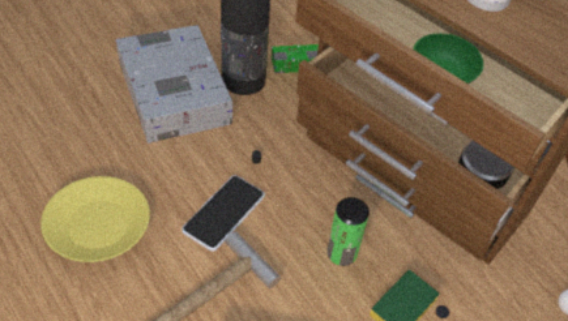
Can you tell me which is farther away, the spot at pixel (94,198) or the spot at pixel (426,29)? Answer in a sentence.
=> The spot at pixel (94,198) is the more distant one.
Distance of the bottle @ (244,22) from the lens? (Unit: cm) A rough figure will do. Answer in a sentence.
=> That's 124 cm.
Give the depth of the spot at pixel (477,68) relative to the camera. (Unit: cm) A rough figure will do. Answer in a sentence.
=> Its depth is about 96 cm.
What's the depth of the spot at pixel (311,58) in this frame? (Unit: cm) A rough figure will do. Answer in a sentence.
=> It's about 141 cm away.
